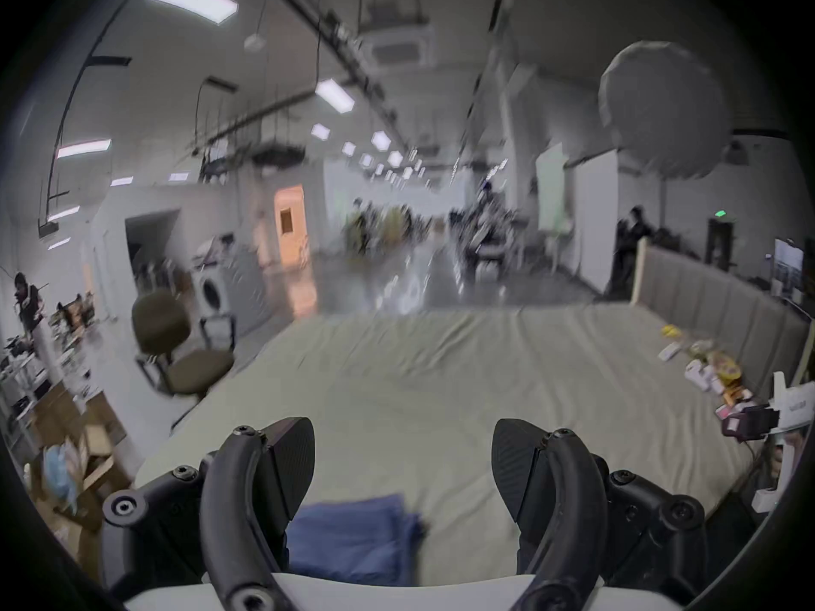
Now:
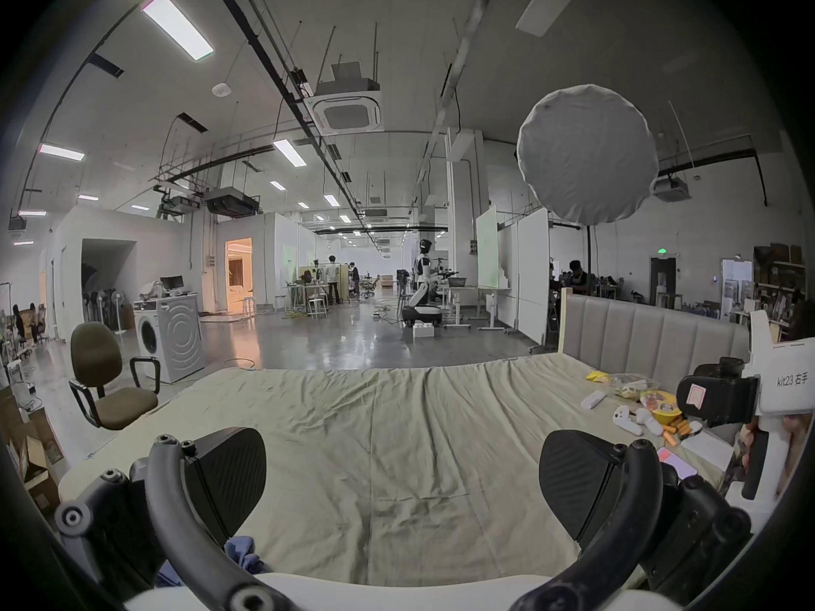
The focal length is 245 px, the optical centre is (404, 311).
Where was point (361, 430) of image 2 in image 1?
[476, 370]
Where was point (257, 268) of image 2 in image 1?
[309, 215]
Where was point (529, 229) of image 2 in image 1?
[594, 172]
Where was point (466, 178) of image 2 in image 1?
[522, 115]
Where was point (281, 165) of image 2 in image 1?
[324, 111]
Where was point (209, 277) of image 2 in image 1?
[261, 230]
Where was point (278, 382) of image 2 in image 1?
[372, 324]
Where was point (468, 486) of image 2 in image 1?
[584, 421]
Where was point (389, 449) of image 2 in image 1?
[509, 387]
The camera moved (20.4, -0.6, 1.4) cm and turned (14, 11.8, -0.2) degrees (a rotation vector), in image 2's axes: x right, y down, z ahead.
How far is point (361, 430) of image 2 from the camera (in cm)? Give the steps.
Match in image 1: (476, 370)
Lens distortion: too large to triangulate
Depth by eye ~ 67.0 cm
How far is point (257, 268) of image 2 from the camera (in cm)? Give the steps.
Match in image 1: (309, 215)
Lens distortion: too large to triangulate
Depth by eye ~ 643.7 cm
